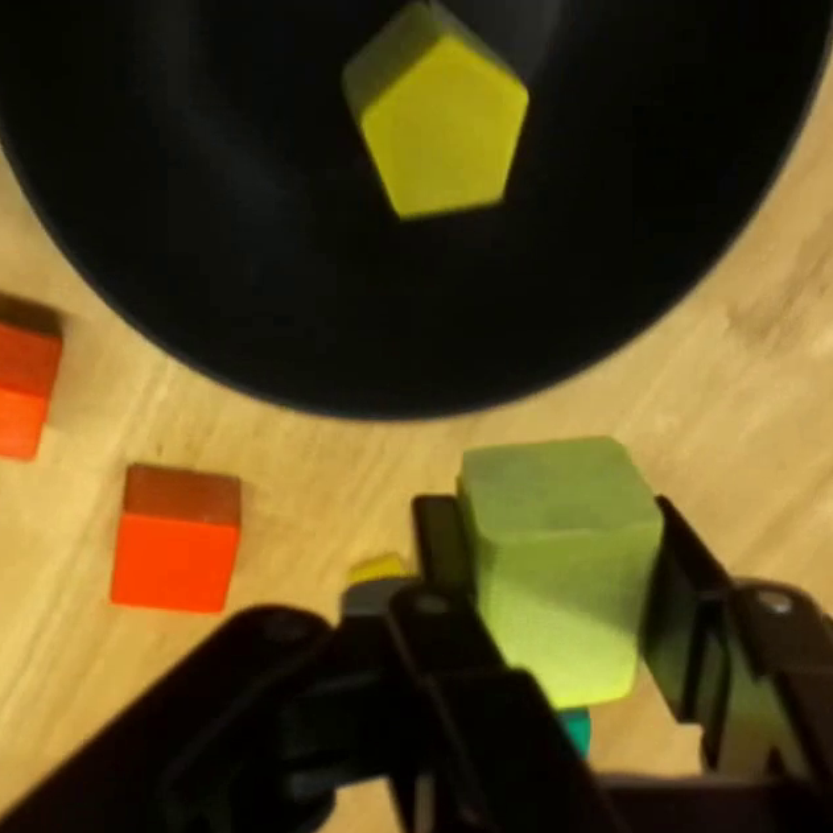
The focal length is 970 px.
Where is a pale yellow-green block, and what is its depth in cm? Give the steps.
Position in the image: (434, 94)
Edge pixels: (366, 142), (515, 76)
Size in pixels = √((515 - 366)² + (142 - 76)²) = 163 px
True size ≈ 3.4 cm
Distance from the camera = focal length × true size / size in pixels = 970 × 3.4 / 163 = 20.2 cm
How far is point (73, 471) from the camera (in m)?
0.313
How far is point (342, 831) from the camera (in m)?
0.445
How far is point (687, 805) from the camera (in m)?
0.093
